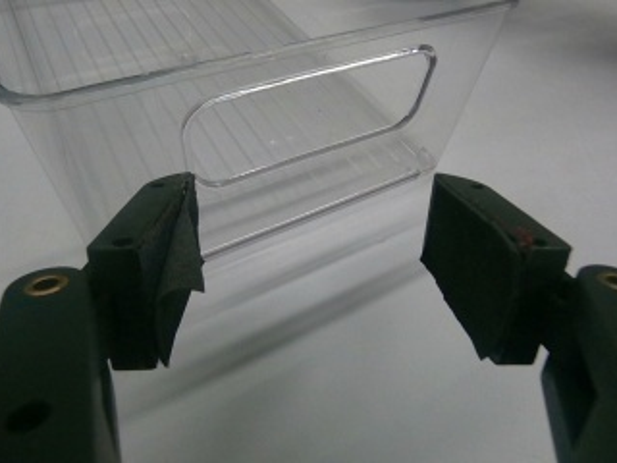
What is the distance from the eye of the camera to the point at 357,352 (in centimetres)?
14.3

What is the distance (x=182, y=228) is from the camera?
94 mm

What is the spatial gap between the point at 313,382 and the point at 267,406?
0.016m

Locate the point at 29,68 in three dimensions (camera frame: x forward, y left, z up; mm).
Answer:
(216, 148, 87)

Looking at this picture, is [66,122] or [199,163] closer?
[66,122]

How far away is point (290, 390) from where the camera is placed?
0.433 ft

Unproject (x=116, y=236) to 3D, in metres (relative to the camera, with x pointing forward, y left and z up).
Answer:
(0.076, 0.036, -0.001)

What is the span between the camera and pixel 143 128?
0.099 m

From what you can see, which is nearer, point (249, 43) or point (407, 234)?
point (407, 234)

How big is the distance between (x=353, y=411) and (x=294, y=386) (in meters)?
0.020

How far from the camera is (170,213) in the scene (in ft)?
0.290

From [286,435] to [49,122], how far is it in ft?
0.342

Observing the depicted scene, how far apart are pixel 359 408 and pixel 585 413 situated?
0.251ft

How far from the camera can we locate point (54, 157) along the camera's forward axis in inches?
3.79

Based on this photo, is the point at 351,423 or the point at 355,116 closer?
the point at 351,423

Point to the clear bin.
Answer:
[126, 68]

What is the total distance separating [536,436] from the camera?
13.2 centimetres

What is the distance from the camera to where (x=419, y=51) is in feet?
0.435
